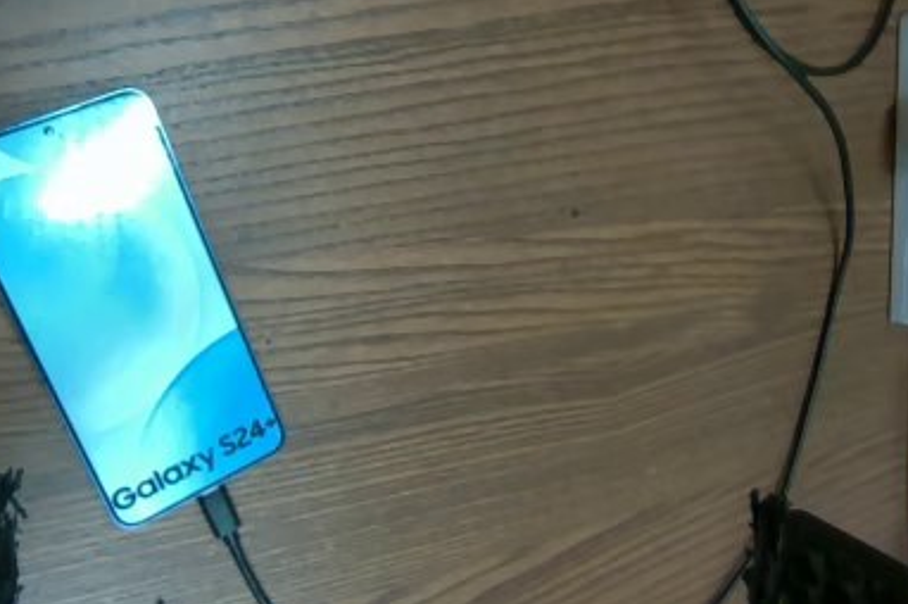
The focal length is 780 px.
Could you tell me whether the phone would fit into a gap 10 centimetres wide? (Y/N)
Y.
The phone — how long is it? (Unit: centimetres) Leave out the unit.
15.7
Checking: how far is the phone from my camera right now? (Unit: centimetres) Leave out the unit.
27.9
